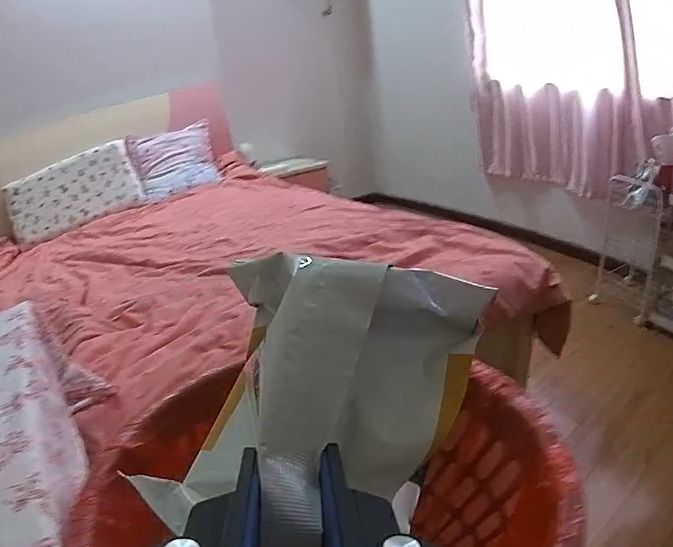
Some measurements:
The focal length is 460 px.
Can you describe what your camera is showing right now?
I'm holding a greyish piece of packaging with yellow-brown edges over a red basket in a bedroom, with a bed covered in coral-pink bedding and a window with pink curtains behind it.
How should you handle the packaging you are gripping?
Keep a steady but gentle grip on it so the thin, flexible material doesn't tear or slip.
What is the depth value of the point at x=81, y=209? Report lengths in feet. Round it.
about 6 ft
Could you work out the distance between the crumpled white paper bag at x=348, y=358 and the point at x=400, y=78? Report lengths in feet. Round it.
about 10 ft
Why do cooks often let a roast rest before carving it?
Resting helps the meat hold on to its juices, so less runs out when it is sliced.
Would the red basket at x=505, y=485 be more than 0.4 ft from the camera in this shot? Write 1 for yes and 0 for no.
1
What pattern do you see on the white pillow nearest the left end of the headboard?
It has a pattern of small, scattered floral motifs.
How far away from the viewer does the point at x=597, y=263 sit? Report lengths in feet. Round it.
about 7 ft
